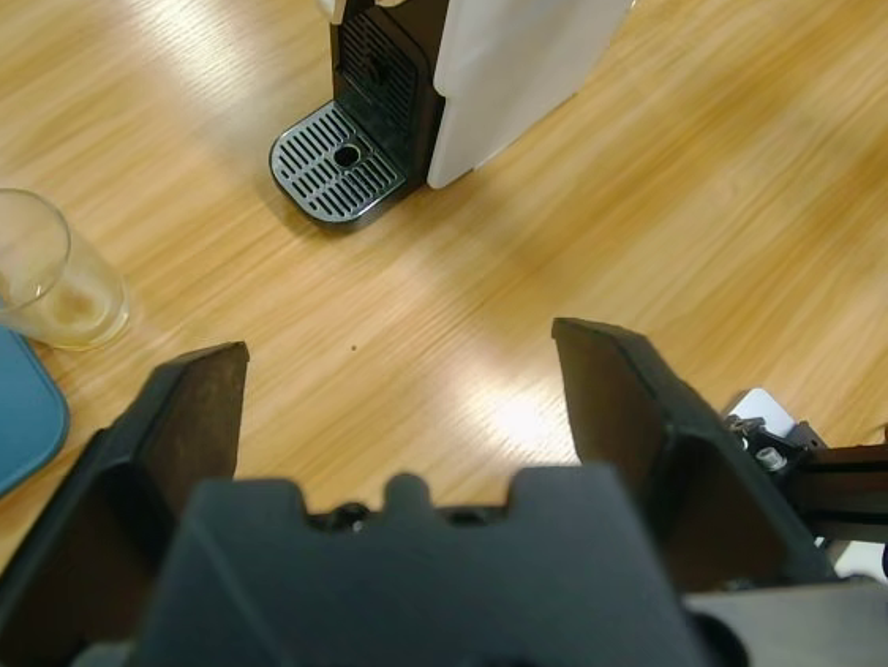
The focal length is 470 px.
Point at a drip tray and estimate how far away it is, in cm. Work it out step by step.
Location: (327, 166)
Opposite edges: (293, 128), (370, 209)
Apparent span = sqrt((370 - 293)^2 + (209 - 128)^2) = 112 px
True span: about 8.2 cm
Depth = focal length * true span / apparent span = 470 * 8.2 / 112 = 34.4 cm
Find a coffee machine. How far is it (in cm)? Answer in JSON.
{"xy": [451, 60], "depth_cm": 23.8}
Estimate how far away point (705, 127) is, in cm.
40.6
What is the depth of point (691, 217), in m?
0.385
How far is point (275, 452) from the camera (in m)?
0.316
